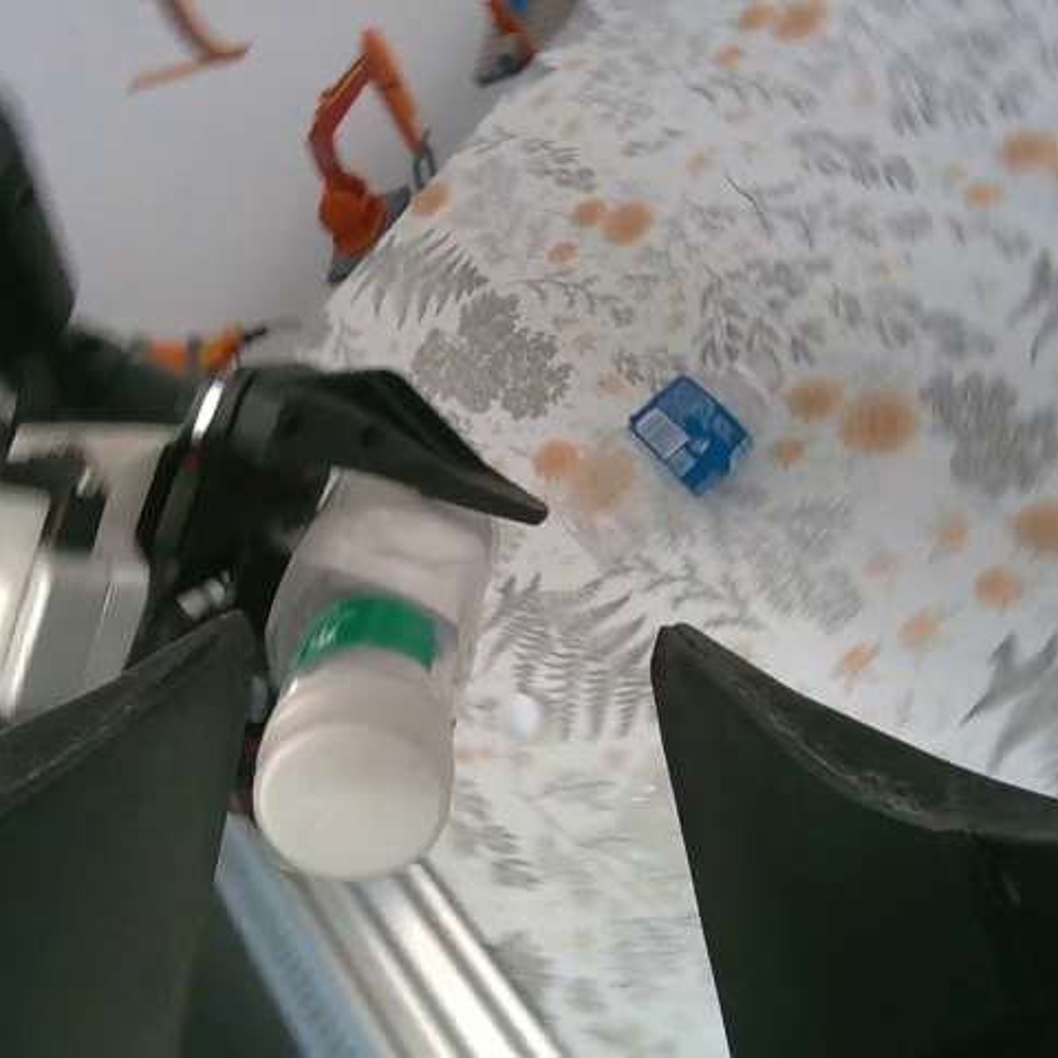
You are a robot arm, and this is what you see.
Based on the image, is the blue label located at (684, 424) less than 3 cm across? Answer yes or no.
no

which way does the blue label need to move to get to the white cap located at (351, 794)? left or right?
left

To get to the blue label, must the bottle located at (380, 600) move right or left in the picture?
right

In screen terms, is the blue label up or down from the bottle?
up

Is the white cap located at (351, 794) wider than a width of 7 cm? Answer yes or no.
no

